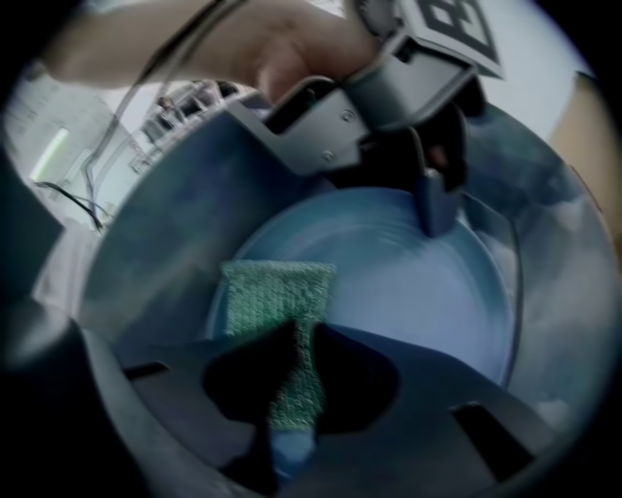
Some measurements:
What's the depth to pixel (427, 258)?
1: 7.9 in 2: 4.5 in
2: 4.5 in

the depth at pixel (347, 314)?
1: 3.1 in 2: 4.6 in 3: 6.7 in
2: 4.6 in

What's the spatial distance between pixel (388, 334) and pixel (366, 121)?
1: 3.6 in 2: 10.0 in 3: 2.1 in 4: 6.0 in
4: 6.0 in

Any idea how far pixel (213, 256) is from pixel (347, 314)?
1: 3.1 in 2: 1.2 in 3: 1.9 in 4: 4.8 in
4: 4.8 in

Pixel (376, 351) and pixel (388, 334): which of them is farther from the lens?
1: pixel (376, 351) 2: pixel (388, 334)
2: pixel (388, 334)

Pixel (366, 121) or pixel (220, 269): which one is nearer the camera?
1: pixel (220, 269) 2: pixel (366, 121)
2: pixel (366, 121)

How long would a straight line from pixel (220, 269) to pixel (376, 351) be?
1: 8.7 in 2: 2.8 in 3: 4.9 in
3: 4.9 in

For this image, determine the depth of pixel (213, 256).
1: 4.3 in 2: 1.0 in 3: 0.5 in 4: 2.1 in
1: 4.3 in

